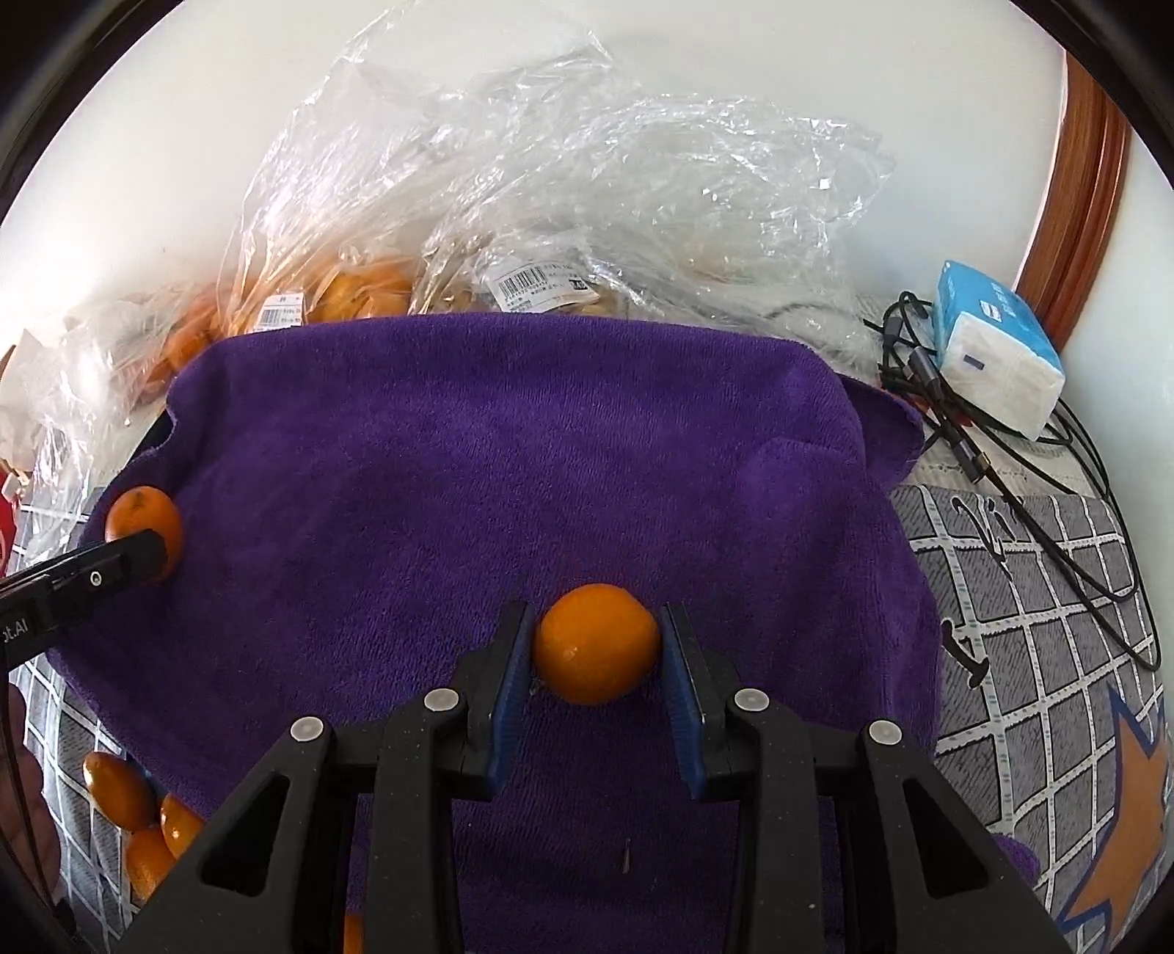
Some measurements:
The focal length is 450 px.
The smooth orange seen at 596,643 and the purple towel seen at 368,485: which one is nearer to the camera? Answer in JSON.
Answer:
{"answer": "smooth orange"}
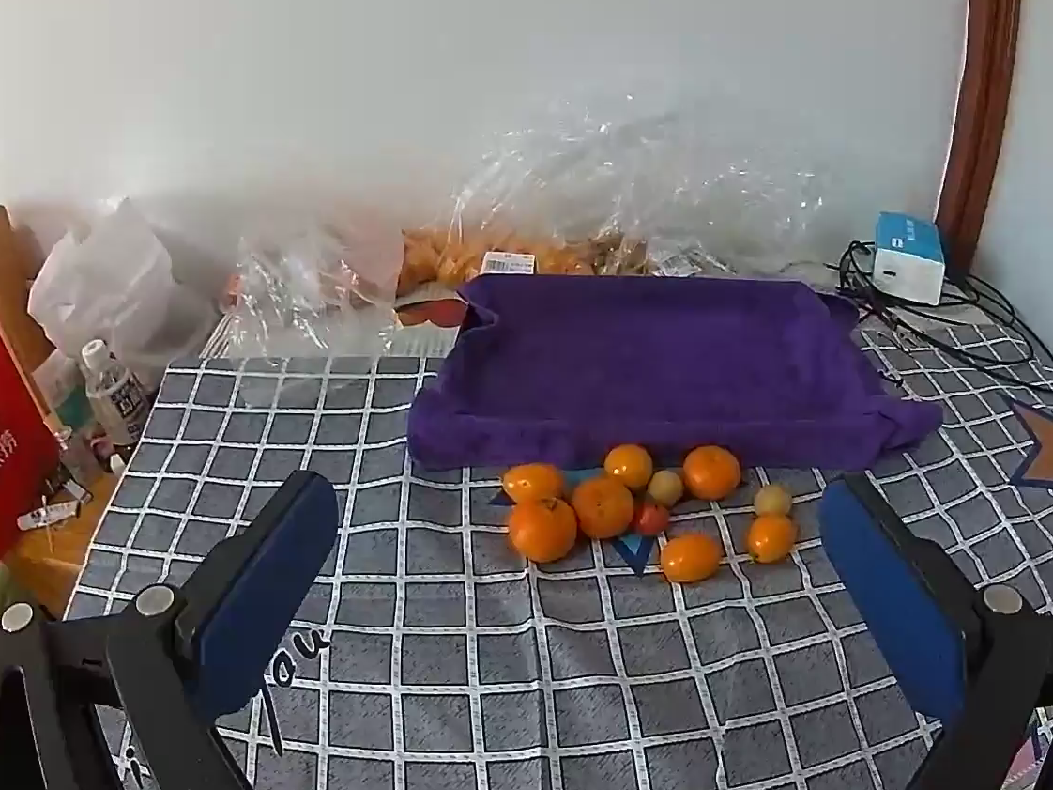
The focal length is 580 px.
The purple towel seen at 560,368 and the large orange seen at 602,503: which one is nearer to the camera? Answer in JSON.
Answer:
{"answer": "large orange"}
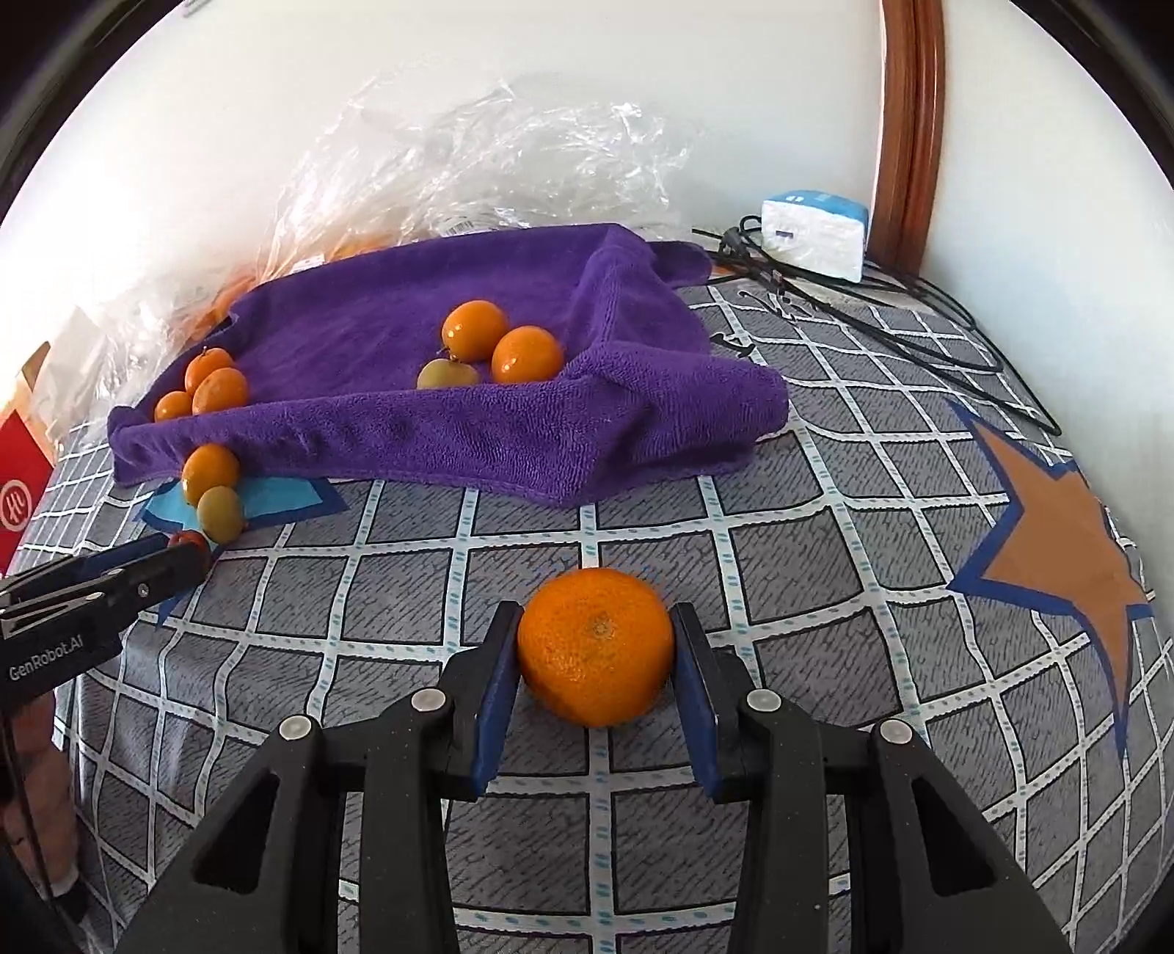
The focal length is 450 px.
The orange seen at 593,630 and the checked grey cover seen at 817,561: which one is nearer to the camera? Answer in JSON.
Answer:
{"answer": "orange"}
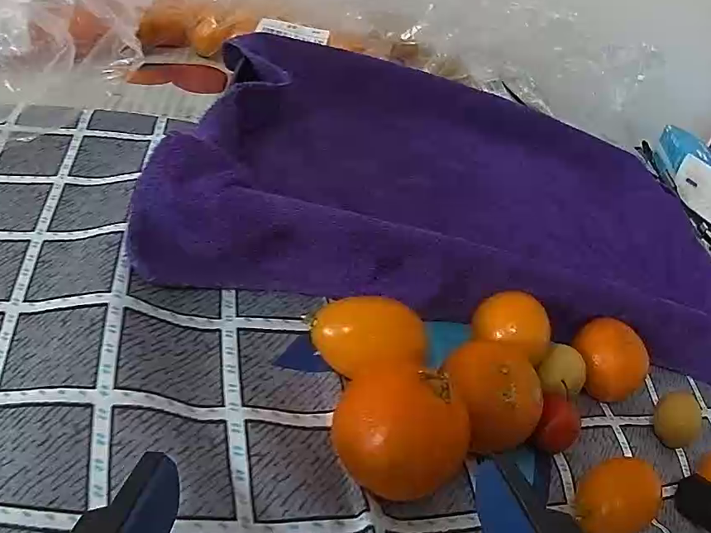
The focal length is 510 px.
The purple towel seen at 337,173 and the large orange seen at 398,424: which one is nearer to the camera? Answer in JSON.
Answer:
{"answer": "large orange"}
